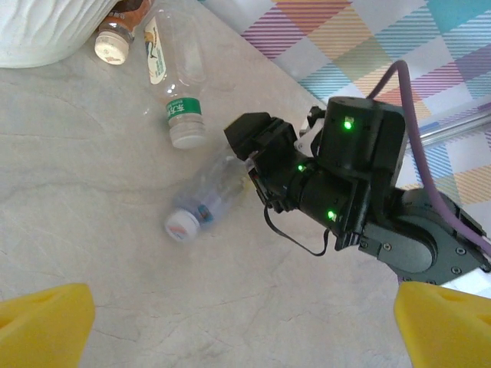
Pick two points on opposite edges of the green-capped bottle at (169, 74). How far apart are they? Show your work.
Physical span ≈ 6.8 cm
Edge pixels: (149, 78), (203, 70)
Span in the image = √((203 - 149)² + (78 - 70)²) = 55 px
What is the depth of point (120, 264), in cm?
28.5
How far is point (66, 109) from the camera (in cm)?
28.8
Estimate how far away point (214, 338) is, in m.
0.335
